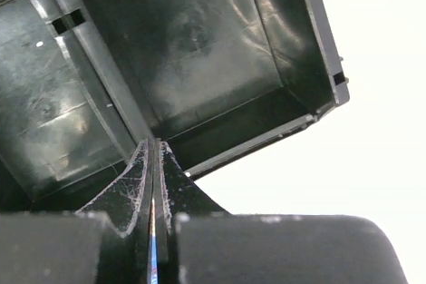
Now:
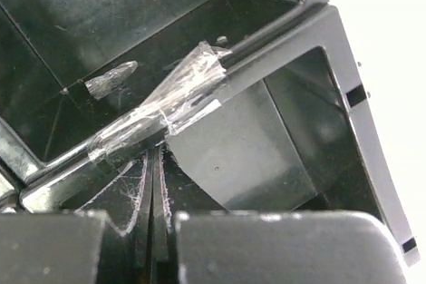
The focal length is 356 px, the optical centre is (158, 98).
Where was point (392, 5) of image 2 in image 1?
out of view
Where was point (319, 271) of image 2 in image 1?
on the gripper
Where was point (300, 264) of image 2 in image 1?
on the gripper
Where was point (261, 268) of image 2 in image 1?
on the gripper
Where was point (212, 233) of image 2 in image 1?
on the gripper
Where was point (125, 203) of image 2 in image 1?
on the gripper
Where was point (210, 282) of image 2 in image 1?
on the gripper
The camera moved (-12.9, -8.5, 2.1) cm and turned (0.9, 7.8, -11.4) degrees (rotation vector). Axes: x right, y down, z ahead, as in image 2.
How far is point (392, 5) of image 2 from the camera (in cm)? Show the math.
Same point in image 1: out of view, so can't triangulate
Depth ≈ 20.8 cm
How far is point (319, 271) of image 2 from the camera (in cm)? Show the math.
Same point in image 1: it moves with the camera, so can't triangulate
Depth ≈ 3.0 cm
